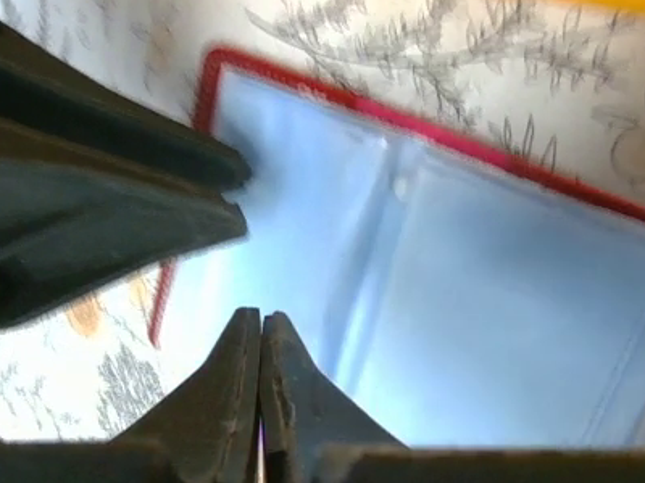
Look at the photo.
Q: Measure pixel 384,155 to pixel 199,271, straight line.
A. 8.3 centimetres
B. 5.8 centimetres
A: A
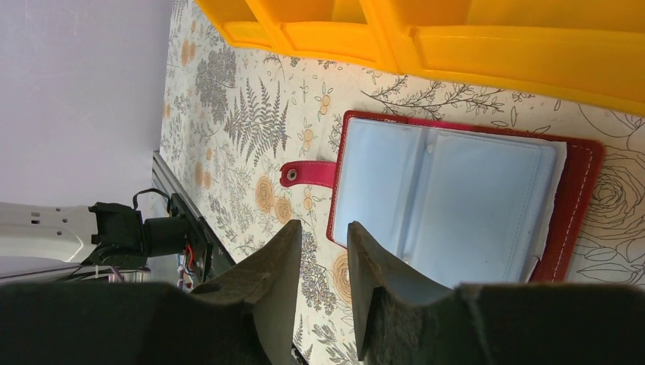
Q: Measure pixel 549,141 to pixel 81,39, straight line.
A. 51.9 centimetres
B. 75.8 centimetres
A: B
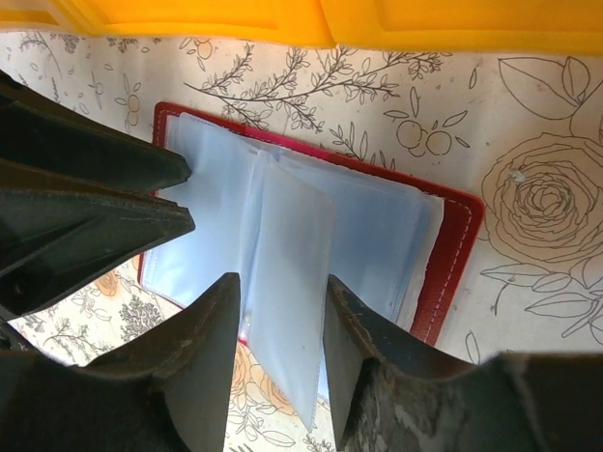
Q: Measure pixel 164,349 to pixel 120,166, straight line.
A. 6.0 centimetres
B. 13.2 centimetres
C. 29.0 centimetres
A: B
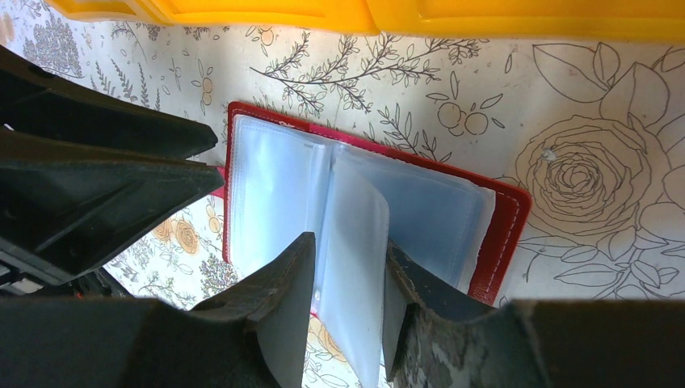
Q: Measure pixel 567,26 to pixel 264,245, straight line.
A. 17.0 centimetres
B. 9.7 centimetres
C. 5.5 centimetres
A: A
